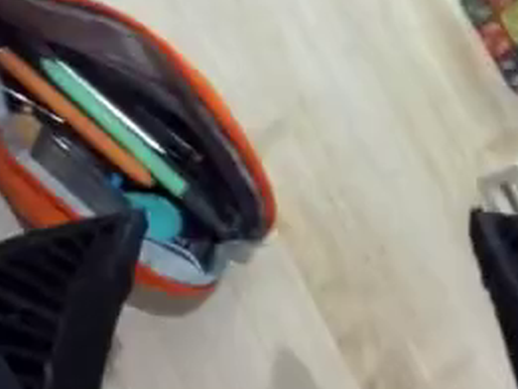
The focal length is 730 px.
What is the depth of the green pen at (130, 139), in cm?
42.2
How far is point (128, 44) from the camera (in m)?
0.401
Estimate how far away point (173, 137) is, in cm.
43.4
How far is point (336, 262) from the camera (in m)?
0.501
